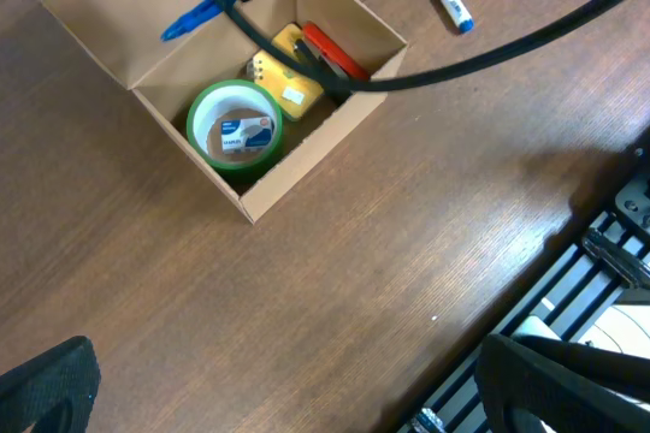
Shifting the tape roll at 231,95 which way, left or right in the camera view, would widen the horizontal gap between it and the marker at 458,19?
left
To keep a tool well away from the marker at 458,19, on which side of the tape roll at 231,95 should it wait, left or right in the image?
left
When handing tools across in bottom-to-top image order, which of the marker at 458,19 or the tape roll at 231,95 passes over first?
the tape roll
